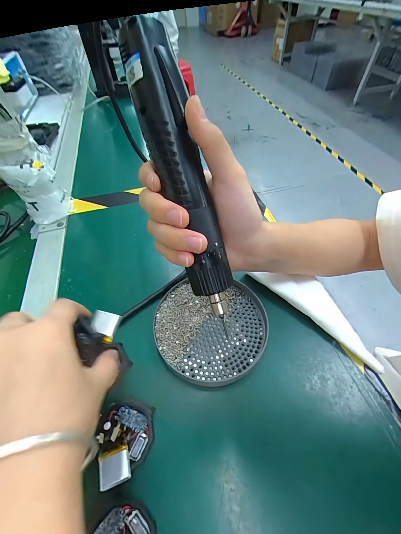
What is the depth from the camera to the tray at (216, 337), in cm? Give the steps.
Edge pixels: (153, 332), (268, 332)
True size parallel to the image plane ≈ 11.7 cm
Size in the image = 268 - 153 = 115 px
Focal length ≈ 240 px
Depth = focal length · true size / size in the image = 240 · 11.7 / 115 = 24.4 cm
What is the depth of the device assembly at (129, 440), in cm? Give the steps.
Edge pixels: (122, 401), (120, 484)
True size parallel to the image plane ≈ 6.7 cm
Size in the image = √((122 - 120)² + (484 - 401)²) = 83 px
Depth = focal length · true size / size in the image = 240 · 6.7 / 83 = 19.4 cm
